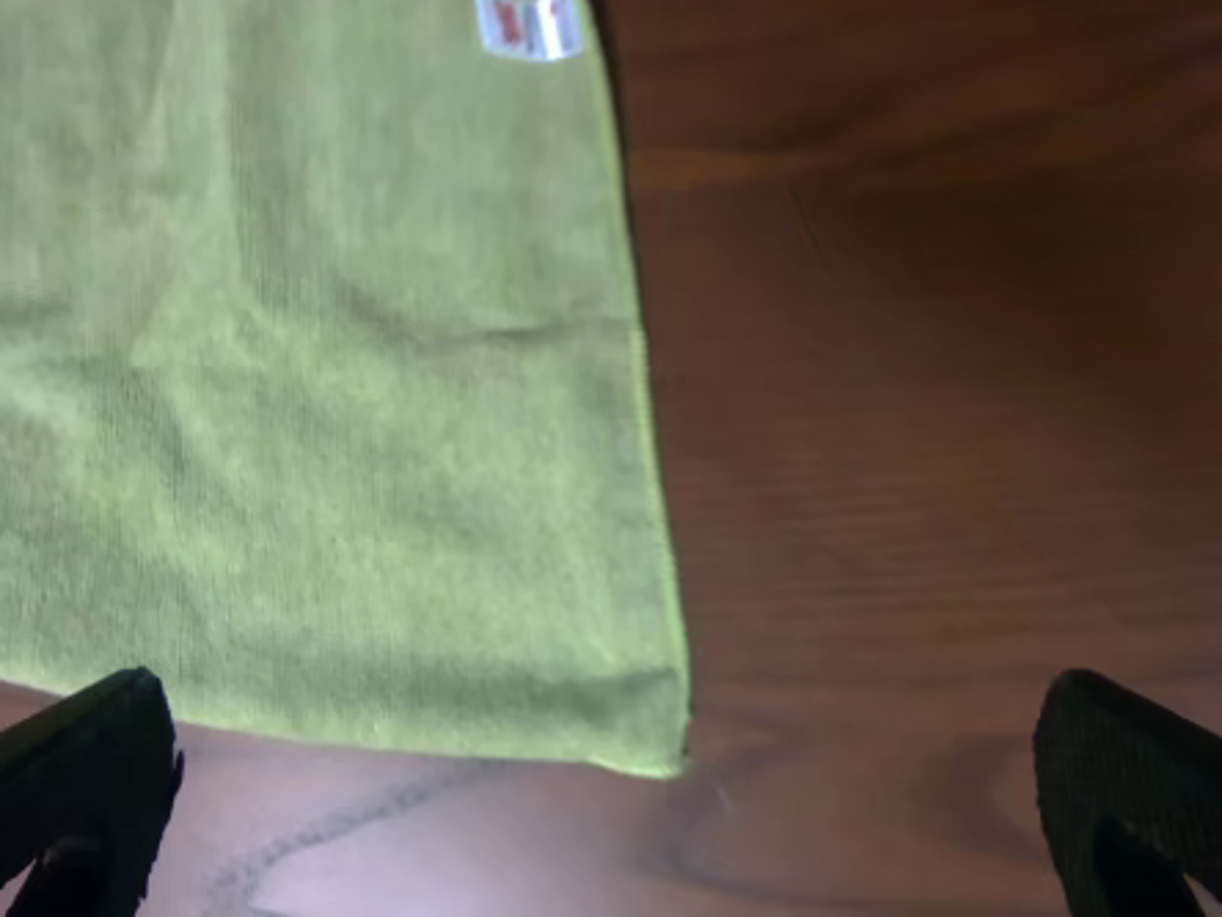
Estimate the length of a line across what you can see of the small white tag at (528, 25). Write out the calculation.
True size ≈ 3.5 cm
Edges: (479, 24), (578, 28)
Size in the image = √((578 - 479)² + (28 - 24)²) = 99 px
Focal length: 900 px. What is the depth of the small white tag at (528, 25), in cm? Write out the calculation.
Distance from the camera = focal length × true size / size in the image = 900 × 3.5 / 99 = 31.8 cm
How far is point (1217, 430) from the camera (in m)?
0.29
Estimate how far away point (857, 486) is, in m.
0.29
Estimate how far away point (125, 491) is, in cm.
30.2
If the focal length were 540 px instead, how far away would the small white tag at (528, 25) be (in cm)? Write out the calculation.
Distance from the camera = focal length × true size / size in the image = 540 × 3.5 / 99 = 19.1 cm
